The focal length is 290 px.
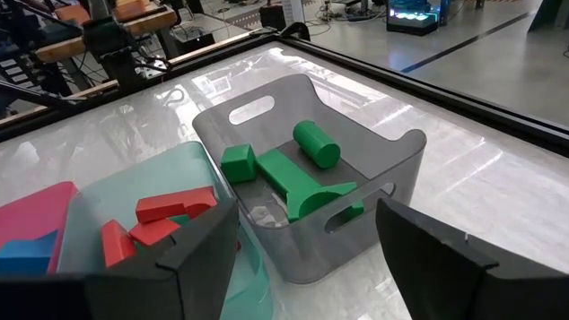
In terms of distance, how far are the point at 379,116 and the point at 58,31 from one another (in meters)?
2.022

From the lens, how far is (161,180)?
0.964 feet

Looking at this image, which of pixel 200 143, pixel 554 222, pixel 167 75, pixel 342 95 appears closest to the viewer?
pixel 554 222

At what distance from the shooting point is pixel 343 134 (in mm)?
295

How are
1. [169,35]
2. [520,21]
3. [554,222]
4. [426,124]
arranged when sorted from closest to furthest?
[554,222] → [426,124] → [169,35] → [520,21]

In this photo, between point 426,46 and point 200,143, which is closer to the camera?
point 200,143

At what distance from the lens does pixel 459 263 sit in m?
0.065

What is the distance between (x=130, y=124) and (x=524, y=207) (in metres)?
0.572

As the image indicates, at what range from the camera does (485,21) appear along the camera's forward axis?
2.541m

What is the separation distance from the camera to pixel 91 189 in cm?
26.9

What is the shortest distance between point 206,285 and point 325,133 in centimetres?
26.6

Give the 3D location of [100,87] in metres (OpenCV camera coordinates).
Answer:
(-0.430, -0.170, 0.678)

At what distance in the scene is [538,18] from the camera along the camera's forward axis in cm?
213.3

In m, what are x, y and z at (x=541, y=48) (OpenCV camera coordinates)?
(1.731, -0.749, 1.951)

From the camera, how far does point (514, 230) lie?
21.9 cm

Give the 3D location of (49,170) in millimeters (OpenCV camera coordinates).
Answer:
(-371, 17, 456)

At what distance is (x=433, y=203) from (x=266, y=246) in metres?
0.155

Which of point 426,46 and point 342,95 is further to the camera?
point 426,46

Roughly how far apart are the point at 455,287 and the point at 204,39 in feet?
7.728

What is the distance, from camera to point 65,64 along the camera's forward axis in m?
1.623

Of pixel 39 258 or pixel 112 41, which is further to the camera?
pixel 112 41

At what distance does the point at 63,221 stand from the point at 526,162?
42.1 centimetres

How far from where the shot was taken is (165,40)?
5.839ft
